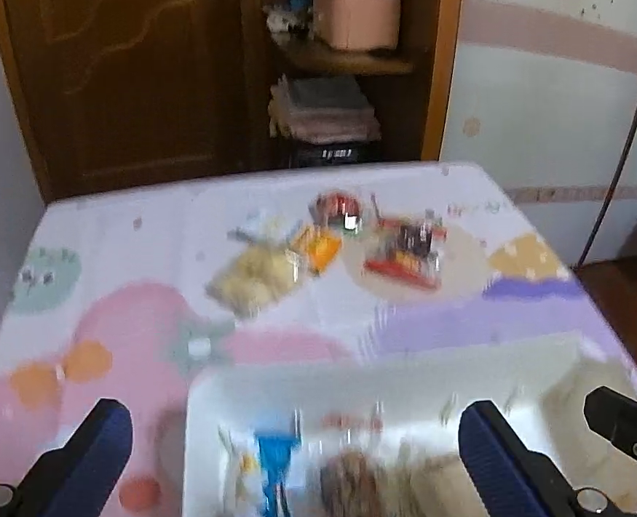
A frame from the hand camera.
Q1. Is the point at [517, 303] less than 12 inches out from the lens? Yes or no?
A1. no

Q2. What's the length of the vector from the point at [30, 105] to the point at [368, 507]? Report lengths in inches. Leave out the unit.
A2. 65.5

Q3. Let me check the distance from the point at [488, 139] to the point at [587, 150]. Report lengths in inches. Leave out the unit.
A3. 15.6

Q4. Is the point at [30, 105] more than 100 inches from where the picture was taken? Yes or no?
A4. no

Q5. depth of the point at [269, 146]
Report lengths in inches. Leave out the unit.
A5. 63.4

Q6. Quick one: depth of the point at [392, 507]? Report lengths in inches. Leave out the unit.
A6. 9.5

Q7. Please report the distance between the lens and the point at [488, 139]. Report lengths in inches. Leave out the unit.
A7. 42.8

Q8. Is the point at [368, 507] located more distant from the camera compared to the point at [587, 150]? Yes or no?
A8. no

